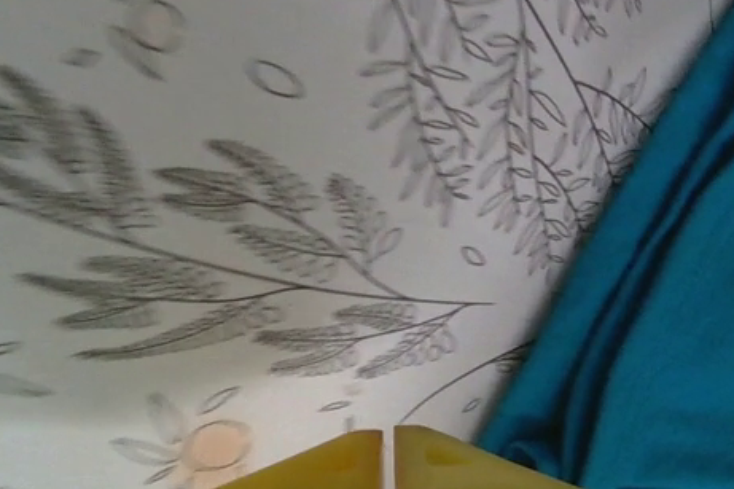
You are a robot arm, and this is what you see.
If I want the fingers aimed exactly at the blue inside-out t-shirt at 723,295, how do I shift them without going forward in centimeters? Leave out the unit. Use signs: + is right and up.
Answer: (+7.1, +0.3)
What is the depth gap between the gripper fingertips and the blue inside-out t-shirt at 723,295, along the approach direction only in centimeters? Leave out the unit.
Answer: 4.2
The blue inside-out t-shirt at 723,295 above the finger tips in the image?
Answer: yes
